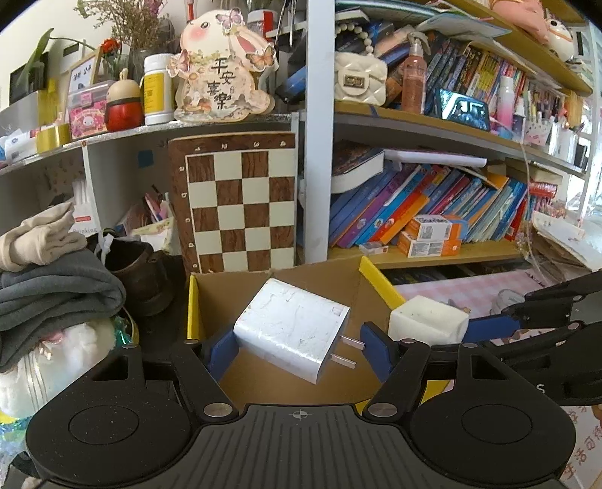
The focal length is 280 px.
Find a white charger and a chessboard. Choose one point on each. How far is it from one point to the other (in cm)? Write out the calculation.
White charger: at (289, 326), depth ≈ 13.4 cm
Chessboard: at (233, 197), depth ≈ 31.6 cm
Gap in the image plane ≈ 12.9 cm
Depth gap = 31.6 - 13.4 = 18.2 cm
Distance = sqrt(gap in the image plane^2 + depth gap^2) = sqrt(12.9^2 + 18.2^2) = 22.3 cm
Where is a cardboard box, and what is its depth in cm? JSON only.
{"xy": [414, 248], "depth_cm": 55.4}
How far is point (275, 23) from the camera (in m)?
0.369
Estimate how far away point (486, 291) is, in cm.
52.6
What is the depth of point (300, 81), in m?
0.398
